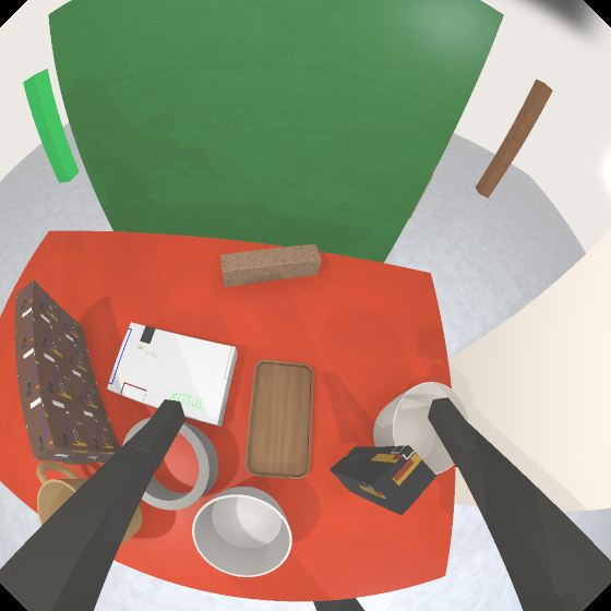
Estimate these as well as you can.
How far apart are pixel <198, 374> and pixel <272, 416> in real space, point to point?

95 mm

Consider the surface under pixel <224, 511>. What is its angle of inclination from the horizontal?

0°

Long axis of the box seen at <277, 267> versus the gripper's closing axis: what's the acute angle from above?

14°

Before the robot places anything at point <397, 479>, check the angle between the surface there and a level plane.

0°

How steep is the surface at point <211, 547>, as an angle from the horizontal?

88°

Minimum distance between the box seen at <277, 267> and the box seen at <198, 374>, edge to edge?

91 mm

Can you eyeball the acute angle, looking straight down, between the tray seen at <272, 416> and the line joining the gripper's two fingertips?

87°

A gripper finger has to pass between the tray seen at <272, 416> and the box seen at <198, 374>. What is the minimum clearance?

25 mm

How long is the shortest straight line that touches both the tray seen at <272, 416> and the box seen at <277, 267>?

116 mm

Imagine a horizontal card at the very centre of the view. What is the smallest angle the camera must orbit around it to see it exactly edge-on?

59°

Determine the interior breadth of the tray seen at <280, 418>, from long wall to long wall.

64 mm

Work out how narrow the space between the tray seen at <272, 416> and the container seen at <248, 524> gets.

14 mm

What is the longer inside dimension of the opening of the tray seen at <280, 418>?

130 mm

